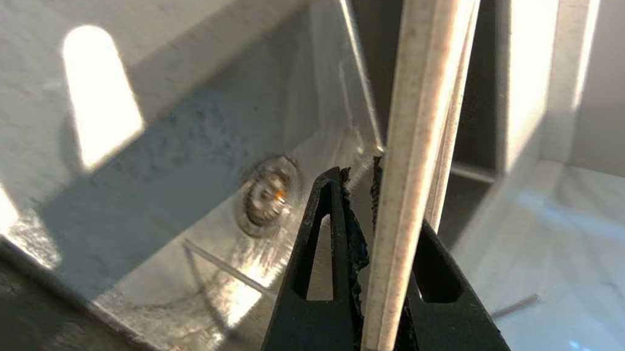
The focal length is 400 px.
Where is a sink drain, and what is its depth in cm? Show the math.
Position in the image: (270, 189)
Opposite edges: (244, 231), (290, 161)
Apparent size = sqrt((290 - 244)**2 + (231 - 161)**2) = 84 px
Actual size ~ 11.3 cm
Depth = focal length * actual size / apparent size = 400 * 11.3 / 84 = 53.8 cm
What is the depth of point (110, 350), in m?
0.407
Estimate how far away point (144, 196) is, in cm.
39.7
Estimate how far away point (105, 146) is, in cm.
14.7
